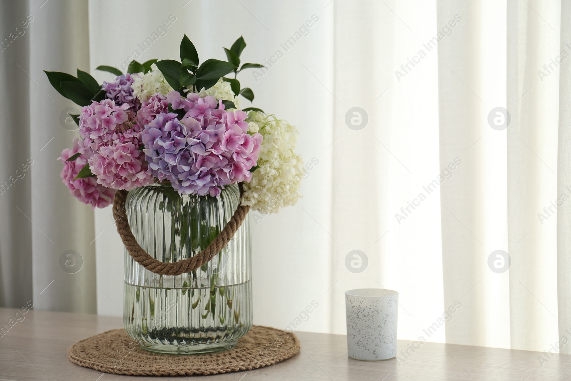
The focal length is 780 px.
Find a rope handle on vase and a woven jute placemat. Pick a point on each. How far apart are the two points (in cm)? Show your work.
Rope handle on vase: pixel (178, 264), depth ≈ 105.2 cm
Woven jute placemat: pixel (150, 363), depth ≈ 107.4 cm
Difference in the image plane ≈ 14.4 cm
Depth difference = 107.4 - 105.2 = 2.2 cm
Straight-line distance = √(difference in the image plane² + depth difference²) = √(14.4² + 2.2²) = 14.6 cm
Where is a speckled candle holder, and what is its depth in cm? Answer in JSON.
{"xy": [372, 323], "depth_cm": 110.0}
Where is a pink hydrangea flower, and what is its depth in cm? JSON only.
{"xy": [200, 146], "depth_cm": 102.0}
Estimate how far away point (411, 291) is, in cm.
141.9
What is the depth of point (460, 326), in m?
1.362
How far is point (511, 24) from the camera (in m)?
1.302
